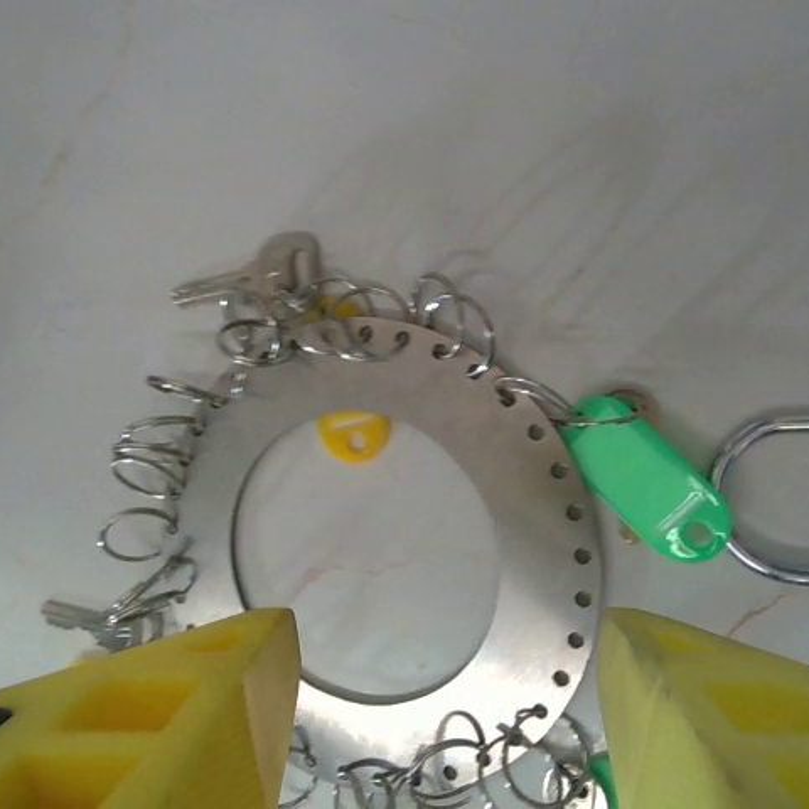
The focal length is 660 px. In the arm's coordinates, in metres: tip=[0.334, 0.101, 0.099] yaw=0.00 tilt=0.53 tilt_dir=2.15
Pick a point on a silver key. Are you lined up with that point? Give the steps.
Silver key: at (268, 273)
Spot straight below the gripper: (547, 520)
Offset right in the picture ~ -0.085 m
Offset up in the picture ~ 0.069 m
Picture right, in the arm's axes = (cos(yaw), sin(yaw)) = (cos(0.00), sin(0.00)) = (1.000, 0.000)
Picture up, in the arm's axes = (-sin(yaw), cos(yaw)) = (0.000, 1.000)
Move = offset right * picture right + offset up * picture up = -0.085 * (1.000, 0.000) + 0.069 * (0.000, 1.000) = (-0.085, 0.069) m
Target = tip + move = (0.334, 0.101) + (-0.085, 0.069) = (0.249, 0.170) m
Distance to move = sqrt((-0.085)**2 + 0.069**2) = 0.109 m
Lined up (within 0.02 m)? 0.109 >= 0.02, so no
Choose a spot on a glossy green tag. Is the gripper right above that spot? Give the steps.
Glossy green tag: at (632, 467)
Spot straight below the gripper: (547, 520)
Offset right in the picture ~ 0.022 m
Offset up in the picture ~ 0.015 m
Picture right, in the arm's axes = (cos(yaw), sin(yaw)) = (cos(0.00), sin(0.00)) = (1.000, 0.000)
Picture up, in the arm's axes = (-sin(yaw), cos(yaw)) = (0.000, 1.000)
Move = offset right * picture right + offset up * picture up = 0.022 * (1.000, 0.000) + 0.015 * (0.000, 1.000) = (0.022, 0.015) m
Target = tip + move = (0.334, 0.101) + (0.022, 0.015) = (0.356, 0.116) m
Distance to move = sqrt(0.022**2 + 0.015**2) = 0.027 m
Lined up (within 0.02 m)? 0.027 >= 0.02, so no
